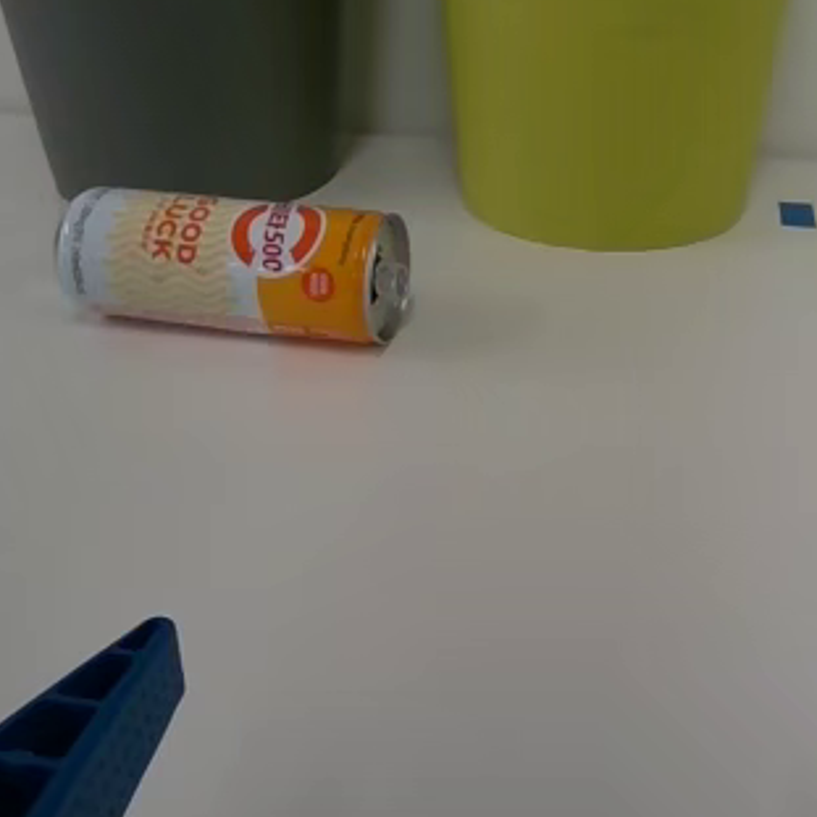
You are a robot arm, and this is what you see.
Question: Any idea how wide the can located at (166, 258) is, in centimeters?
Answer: 5.2 cm.

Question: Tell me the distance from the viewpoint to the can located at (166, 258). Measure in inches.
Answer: 15.6 in.

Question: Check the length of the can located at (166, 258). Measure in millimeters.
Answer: 140 mm.

